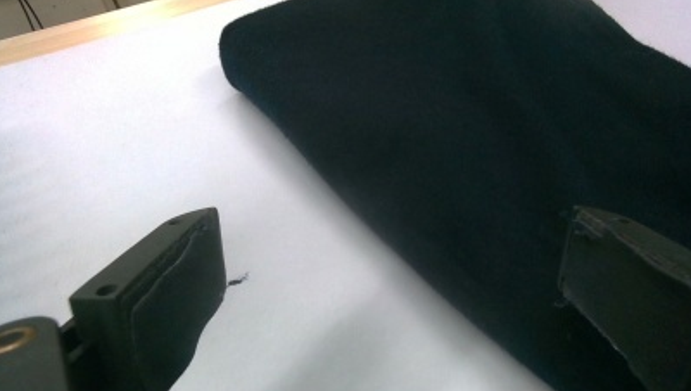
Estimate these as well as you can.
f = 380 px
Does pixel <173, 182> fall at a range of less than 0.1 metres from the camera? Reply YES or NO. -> NO.
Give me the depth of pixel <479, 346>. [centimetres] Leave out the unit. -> 14.2
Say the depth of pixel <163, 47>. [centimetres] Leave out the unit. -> 29.1
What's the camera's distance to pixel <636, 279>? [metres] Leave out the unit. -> 0.070
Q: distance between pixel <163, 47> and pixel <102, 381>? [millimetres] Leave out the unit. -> 288
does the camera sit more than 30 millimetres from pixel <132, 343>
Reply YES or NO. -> YES.
